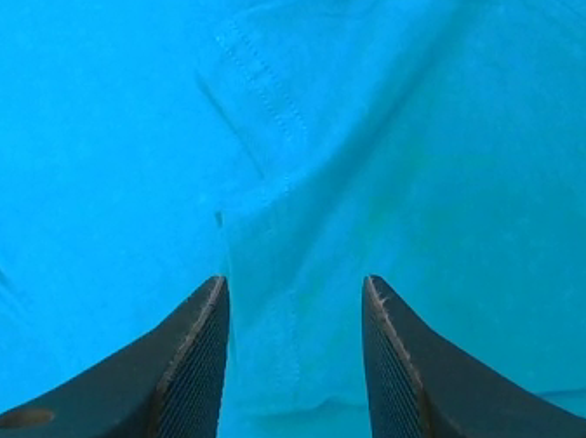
Query: how much to nudge the hand left or right for the teal cloth at pixel <498, 47>
(Unit: cm) Round it. Don't use digits.
Result: right: six centimetres
